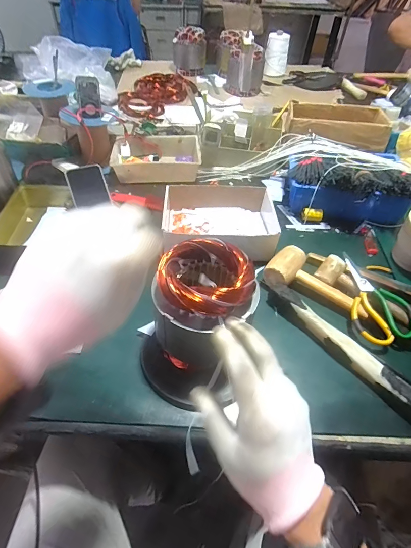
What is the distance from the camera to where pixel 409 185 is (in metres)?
0.708

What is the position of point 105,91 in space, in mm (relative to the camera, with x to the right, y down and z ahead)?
(-385, -702, 1222)

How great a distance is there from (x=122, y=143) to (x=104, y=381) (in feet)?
2.355

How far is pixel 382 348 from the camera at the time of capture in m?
0.566

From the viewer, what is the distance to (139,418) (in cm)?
46.7

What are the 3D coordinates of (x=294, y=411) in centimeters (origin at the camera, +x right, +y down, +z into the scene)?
(7.8, 12.1, 27.9)

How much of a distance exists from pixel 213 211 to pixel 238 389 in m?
0.587

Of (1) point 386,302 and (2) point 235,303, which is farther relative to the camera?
(1) point 386,302

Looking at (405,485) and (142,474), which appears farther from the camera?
(405,485)

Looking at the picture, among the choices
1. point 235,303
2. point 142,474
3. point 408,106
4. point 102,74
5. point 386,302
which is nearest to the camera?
point 235,303

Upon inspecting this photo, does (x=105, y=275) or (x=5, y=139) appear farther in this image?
(x=5, y=139)

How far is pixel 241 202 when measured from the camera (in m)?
0.785

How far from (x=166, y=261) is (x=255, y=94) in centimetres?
131.4

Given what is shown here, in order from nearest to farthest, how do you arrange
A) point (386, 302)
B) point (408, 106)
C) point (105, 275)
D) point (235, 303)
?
point (105, 275)
point (235, 303)
point (386, 302)
point (408, 106)

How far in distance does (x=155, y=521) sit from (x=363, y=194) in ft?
3.430

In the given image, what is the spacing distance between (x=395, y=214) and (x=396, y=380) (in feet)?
1.570

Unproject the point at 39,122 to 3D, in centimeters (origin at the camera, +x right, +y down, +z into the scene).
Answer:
(-47.5, -43.4, 91.0)

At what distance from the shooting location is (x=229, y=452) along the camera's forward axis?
0.265m

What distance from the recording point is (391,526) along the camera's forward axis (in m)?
0.951

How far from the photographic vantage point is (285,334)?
0.571 meters

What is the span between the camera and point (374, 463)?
93.1 centimetres

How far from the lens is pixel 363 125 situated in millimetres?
876

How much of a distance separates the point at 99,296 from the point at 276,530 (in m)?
0.232
